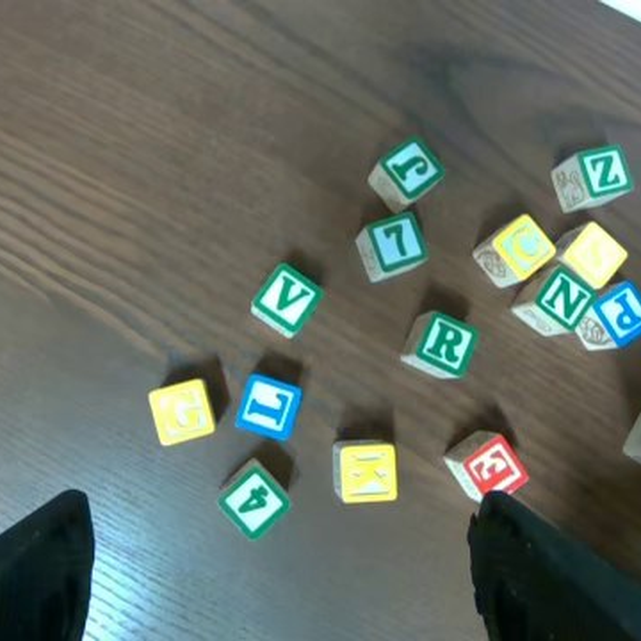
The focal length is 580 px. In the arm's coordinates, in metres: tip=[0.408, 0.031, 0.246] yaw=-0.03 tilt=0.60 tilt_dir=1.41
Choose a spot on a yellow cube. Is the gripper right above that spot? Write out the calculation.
Yellow cube: at (180, 403)
Where the gripper would land: (236, 434)
Error right in the image ~ -0.032 m
Error up in the image ~ 0.018 m
Image right, in the arm's axes = (cos(yaw), sin(yaw)) = (cos(-0.03), sin(-0.03)) = (1.000, -0.030)
Image up, in the arm's axes = (-sin(yaw), cos(yaw)) = (0.030, 1.000)
Move = error right * image right + error up * image up = -0.032 * (1.000, -0.030) + 0.018 * (0.030, 1.000) = (-0.031, 0.019) m
Target = tip + move = (0.408, 0.031) + (-0.031, 0.019) = (0.377, 0.050) m
Distance to move = sqrt((-0.031)**2 + 0.019**2) = 0.036 m
Lined up (within 0.02 m)? 0.036 >= 0.02, so no
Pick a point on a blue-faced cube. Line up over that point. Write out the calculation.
Blue-faced cube: at (271, 397)
Where the gripper would land: (236, 434)
Error right in the image ~ 0.017 m
Error up in the image ~ 0.022 m
Image right, in the arm's axes = (cos(yaw), sin(yaw)) = (cos(-0.03), sin(-0.03)) = (1.000, -0.030)
Image up, in the arm's axes = (-sin(yaw), cos(yaw)) = (0.030, 1.000)
Move = error right * image right + error up * image up = 0.017 * (1.000, -0.030) + 0.022 * (0.030, 1.000) = (0.018, 0.021) m
Target = tip + move = (0.408, 0.031) + (0.018, 0.021) = (0.426, 0.052) m
Distance to move = sqrt(0.018**2 + 0.021**2) = 0.028 m
Already lined up (within 0.02 m)? 0.028 >= 0.02, so no
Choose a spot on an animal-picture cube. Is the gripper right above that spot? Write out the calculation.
Animal-picture cube: at (513, 255)
Where the gripper would land: (236, 434)
Error right in the image ~ 0.159 m
Error up in the image ~ 0.106 m
Image right, in the arm's axes = (cos(yaw), sin(yaw)) = (cos(-0.03), sin(-0.03)) = (1.000, -0.030)
Image up, in the arm's axes = (-sin(yaw), cos(yaw)) = (0.030, 1.000)
Move = error right * image right + error up * image up = 0.159 * (1.000, -0.030) + 0.106 * (0.030, 1.000) = (0.162, 0.101) m
Target = tip + move = (0.408, 0.031) + (0.162, 0.101) = (0.570, 0.132) m
Distance to move = sqrt(0.162**2 + 0.101**2) = 0.191 m
Lined up (within 0.02 m)? 0.191 >= 0.02, so no
